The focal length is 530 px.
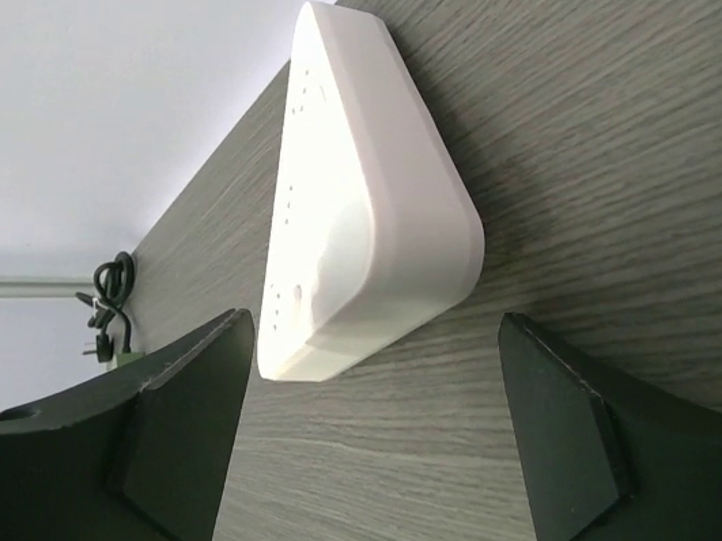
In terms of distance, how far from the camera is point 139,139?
0.398 metres

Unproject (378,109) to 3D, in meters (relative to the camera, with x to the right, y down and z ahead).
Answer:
(0.005, -0.047, 0.153)

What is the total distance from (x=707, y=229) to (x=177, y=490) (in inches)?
4.60

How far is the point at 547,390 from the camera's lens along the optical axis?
10.9 centimetres

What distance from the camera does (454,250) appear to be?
12.7 cm

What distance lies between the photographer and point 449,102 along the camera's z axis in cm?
17.5

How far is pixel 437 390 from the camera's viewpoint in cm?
17.9

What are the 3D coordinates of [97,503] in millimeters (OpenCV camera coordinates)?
(-35, 31, 73)

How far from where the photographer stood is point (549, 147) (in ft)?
0.461

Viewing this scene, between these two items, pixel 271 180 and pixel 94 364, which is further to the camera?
pixel 94 364

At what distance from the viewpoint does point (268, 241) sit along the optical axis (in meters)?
0.303

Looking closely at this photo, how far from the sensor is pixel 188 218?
44.7 centimetres

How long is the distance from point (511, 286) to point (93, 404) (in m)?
0.110

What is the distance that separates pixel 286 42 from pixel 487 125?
0.179m

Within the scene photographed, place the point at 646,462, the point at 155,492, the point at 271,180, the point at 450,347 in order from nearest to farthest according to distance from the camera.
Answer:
1. the point at 646,462
2. the point at 155,492
3. the point at 450,347
4. the point at 271,180

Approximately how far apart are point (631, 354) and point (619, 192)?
0.125 ft

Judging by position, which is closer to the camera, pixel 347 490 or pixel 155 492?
pixel 155 492
